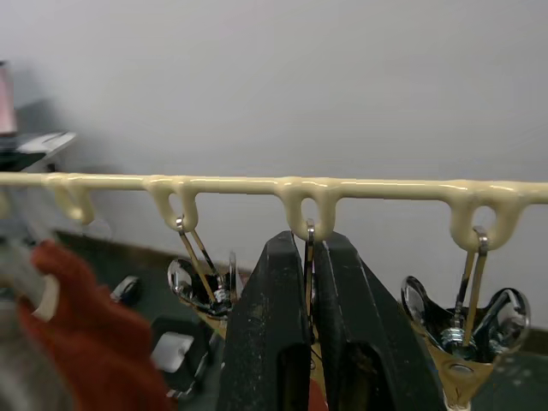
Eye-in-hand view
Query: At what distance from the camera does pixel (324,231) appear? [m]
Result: In this image, the depth of pixel (324,231) is roughly 0.092m.
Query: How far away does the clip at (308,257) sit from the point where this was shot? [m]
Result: The range from the camera to the clip at (308,257) is 0.089m.
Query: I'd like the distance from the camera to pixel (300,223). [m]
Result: Pixel (300,223) sits 0.096m from the camera.
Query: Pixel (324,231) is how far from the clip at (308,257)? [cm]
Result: The actual distance between the clip at (308,257) and pixel (324,231) is close to 0.8cm.
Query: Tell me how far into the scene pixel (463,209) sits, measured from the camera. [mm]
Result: The depth of pixel (463,209) is 90mm.
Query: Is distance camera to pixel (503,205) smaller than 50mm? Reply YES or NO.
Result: NO
